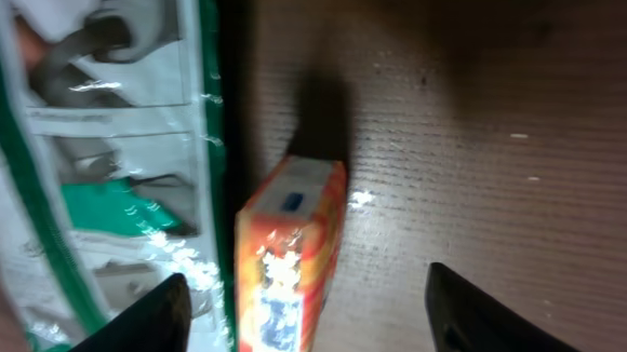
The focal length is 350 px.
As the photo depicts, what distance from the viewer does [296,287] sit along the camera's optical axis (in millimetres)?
112

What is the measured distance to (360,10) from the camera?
0.393 ft

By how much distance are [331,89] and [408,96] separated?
0.028 metres

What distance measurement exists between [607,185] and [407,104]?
0.246 ft

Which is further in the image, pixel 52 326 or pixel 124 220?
pixel 52 326

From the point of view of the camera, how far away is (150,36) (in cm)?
10.1

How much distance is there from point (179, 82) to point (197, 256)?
63 mm

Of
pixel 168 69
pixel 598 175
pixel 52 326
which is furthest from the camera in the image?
pixel 52 326

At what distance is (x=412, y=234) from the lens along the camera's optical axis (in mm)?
152

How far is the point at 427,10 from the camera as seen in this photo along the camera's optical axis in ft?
0.378

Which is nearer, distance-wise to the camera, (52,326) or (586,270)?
(586,270)

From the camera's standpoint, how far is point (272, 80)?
0.448ft

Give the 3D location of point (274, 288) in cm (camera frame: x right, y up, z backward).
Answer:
(-1.3, -3.6, -11.3)

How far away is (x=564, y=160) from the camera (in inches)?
4.96

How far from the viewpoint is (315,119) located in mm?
139

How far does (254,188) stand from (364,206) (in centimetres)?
5.0

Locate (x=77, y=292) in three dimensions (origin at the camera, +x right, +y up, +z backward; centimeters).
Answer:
(-10.5, -5.2, -15.2)

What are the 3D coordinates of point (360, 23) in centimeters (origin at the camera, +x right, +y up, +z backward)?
(1.6, 5.3, -12.1)

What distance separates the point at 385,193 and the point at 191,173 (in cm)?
7.7

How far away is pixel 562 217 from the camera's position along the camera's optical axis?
0.135 m

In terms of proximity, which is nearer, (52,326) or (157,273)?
(157,273)

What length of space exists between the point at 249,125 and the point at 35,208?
0.089 meters

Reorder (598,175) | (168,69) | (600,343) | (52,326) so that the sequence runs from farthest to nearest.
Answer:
(52,326)
(600,343)
(598,175)
(168,69)
